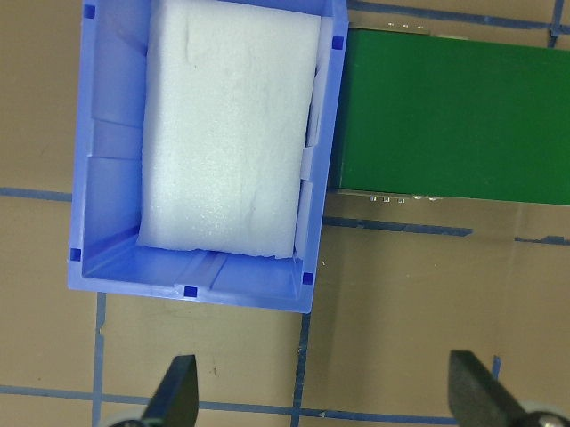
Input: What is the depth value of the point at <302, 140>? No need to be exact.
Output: I'd say 43 centimeters.
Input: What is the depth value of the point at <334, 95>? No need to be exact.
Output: I'd say 32 centimeters.
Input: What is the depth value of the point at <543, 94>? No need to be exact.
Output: I'd say 40 centimeters.
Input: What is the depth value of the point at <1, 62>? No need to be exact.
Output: I'd say 44 centimeters.
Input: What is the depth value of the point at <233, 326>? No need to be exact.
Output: I'd say 49 centimeters.
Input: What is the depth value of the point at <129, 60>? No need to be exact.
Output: I'd say 38 centimeters.
